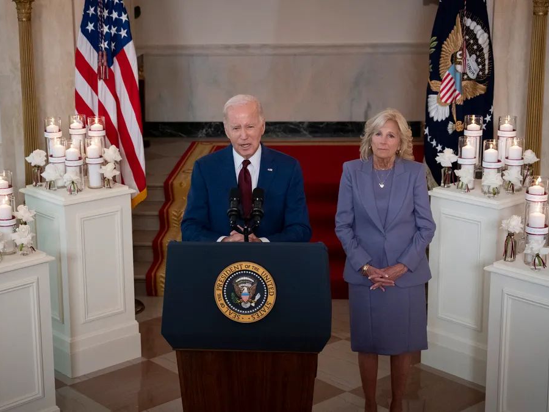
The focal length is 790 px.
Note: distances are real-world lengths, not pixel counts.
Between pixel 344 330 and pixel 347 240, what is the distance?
1899 millimetres

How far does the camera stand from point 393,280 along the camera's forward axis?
14.1ft

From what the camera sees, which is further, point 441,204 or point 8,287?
point 441,204

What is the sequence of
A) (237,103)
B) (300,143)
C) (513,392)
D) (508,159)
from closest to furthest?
(237,103), (513,392), (508,159), (300,143)

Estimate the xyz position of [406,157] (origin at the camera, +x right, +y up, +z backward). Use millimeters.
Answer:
(729, 266, -4375)

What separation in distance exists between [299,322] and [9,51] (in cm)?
377

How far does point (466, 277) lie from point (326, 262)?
7.86 ft

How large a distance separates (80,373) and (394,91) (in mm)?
5754

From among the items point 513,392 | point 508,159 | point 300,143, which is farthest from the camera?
point 300,143

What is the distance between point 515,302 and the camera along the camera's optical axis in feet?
14.0

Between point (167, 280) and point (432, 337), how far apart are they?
291cm

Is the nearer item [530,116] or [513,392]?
[513,392]

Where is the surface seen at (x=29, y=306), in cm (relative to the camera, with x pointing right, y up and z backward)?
(-141, -58, -452)

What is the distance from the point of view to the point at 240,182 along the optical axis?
3747mm

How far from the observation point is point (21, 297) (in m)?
4.47

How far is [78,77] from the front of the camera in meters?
5.68

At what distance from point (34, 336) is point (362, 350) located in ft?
6.17

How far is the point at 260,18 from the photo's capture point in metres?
9.76

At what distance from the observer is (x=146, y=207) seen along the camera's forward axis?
25.3ft

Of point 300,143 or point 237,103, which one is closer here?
point 237,103

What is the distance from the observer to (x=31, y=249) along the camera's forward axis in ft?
15.0

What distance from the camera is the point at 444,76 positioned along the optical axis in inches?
236

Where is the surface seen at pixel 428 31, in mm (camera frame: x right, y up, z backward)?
(1864, 2112, -9591)
